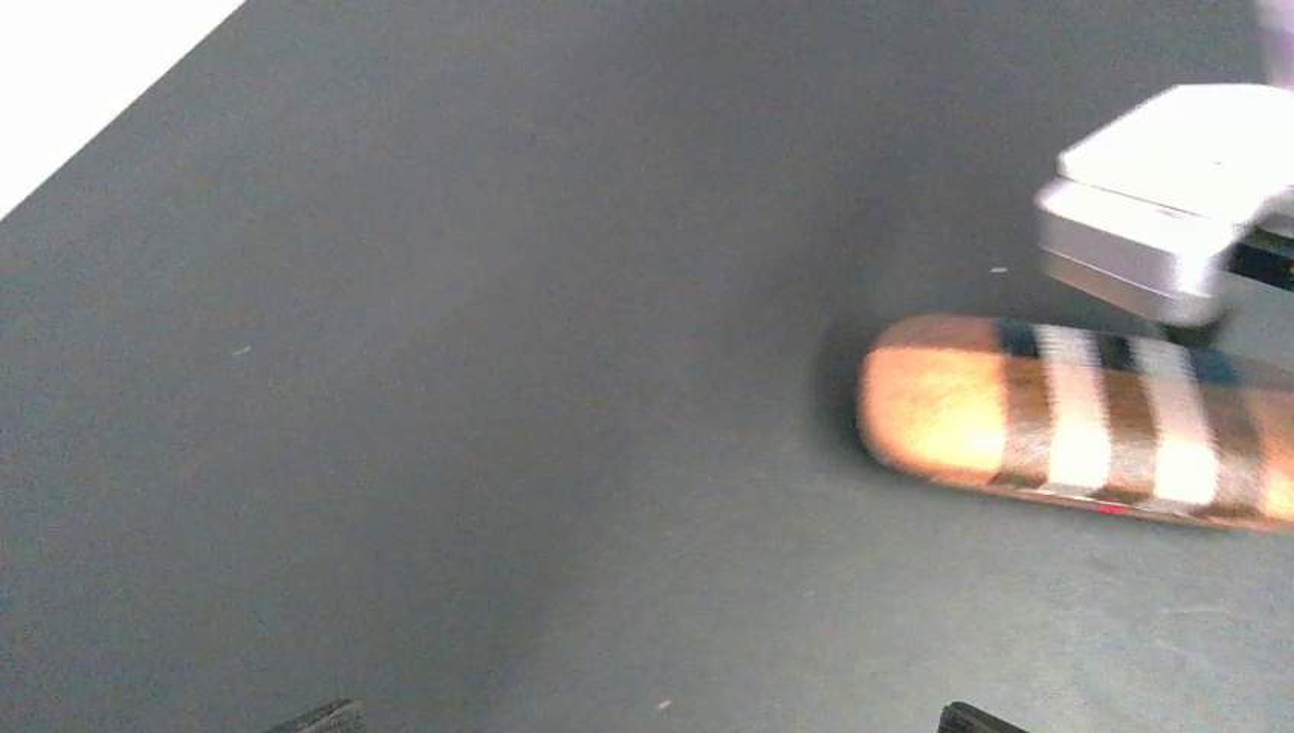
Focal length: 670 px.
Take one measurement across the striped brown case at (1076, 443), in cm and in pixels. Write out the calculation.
Actual size ≈ 6.4 cm
Edge pixels: (1068, 505), (1093, 331)
Size in pixels = sqrt((1093 - 1068)^2 + (505 - 331)^2) = 176 px
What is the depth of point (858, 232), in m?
0.300
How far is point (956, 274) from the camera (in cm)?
28.9
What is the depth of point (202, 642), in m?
0.250
